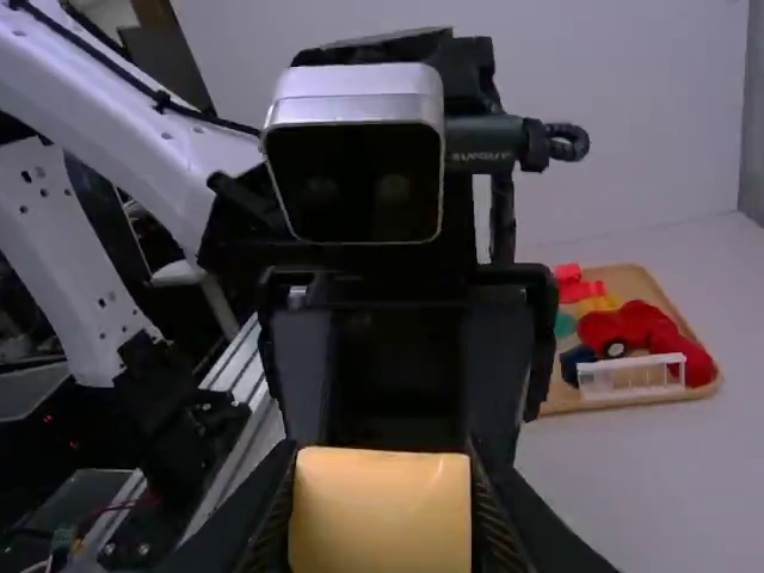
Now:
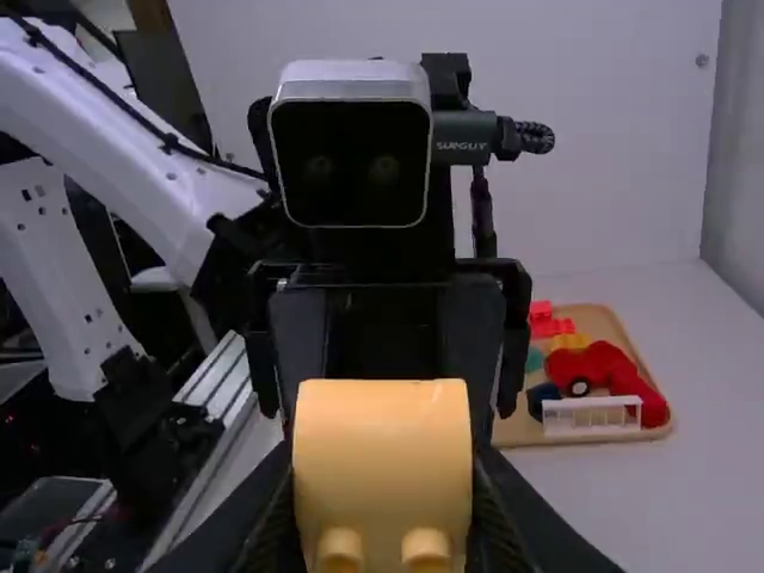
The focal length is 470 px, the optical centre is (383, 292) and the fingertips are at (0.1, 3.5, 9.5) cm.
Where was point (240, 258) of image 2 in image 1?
[243, 215]
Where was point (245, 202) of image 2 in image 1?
[247, 159]
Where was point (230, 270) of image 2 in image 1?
[234, 231]
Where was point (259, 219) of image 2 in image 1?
[262, 179]
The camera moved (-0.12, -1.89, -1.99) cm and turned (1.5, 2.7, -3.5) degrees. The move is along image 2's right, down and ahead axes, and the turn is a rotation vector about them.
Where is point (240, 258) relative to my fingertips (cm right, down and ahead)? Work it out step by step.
In image 1: (243, 215)
Lens distortion: small
Corrected for the turn = (243, 215) rotated by (-1.5, -2.7, 3.5) degrees = (224, 217)
Disparity in y = 217 - 258 = -41 px
Pixels from centre = 217 - 292 = -75 px
Depth = (focal length * move down - pixels from centre * move ahead) / disparity = (470 * (-1.89) - (-75) * (-1.99)) / (-41) = (-888.3 - 149.25) / (-41) = -1037.55 / (-41) = 25.3 cm
Right of the camera = (x - centre x) * depth / focal length = (240 - 383) * 25.3 / 470 = -7.7 cm
Down from the camera = (y - centre y) * depth / focal length = (258 - 292) * 25.3 / 470 = -1.8 cm
From the fingertips = (right, down, depth) - fingertips = (-7.7, -1.8, 25.3) - (0.1, 3.5, 9.5) = (-7.8, -5.3, 15.8) cm
Between the fingers? no
